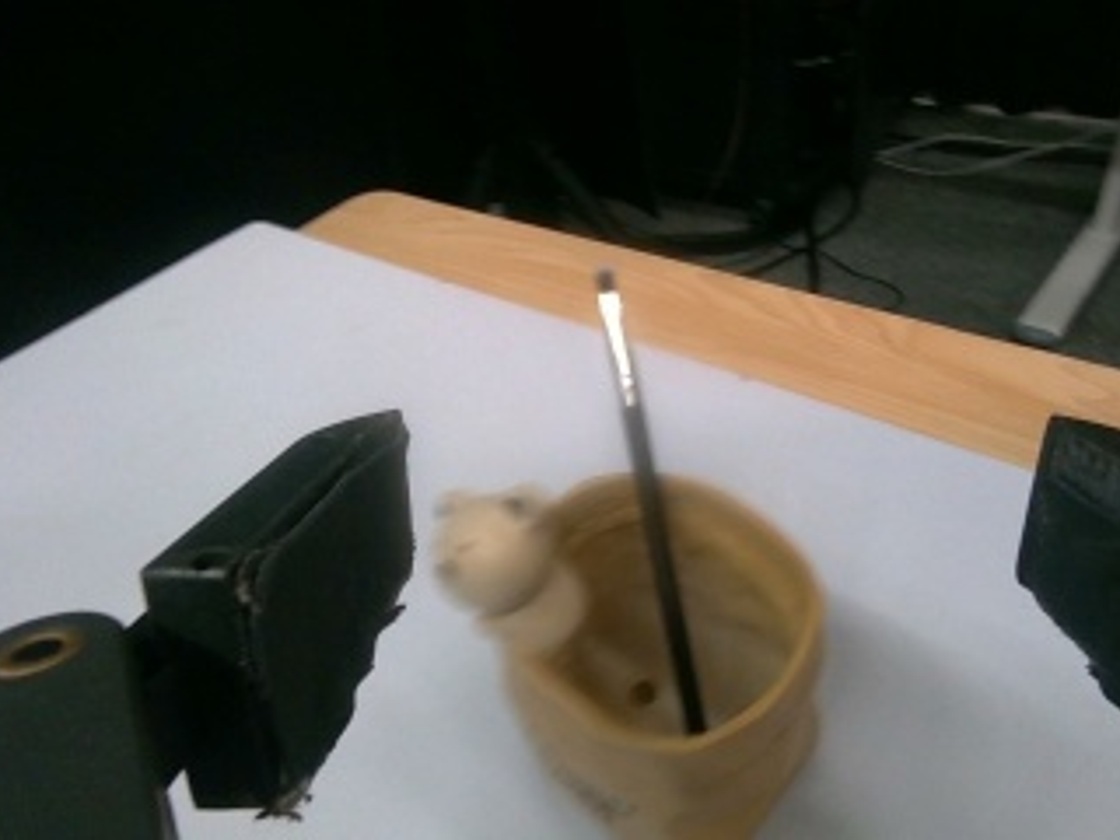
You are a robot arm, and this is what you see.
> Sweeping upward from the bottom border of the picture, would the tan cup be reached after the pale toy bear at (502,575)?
No.
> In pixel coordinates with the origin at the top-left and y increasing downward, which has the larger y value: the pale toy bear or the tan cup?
The tan cup.
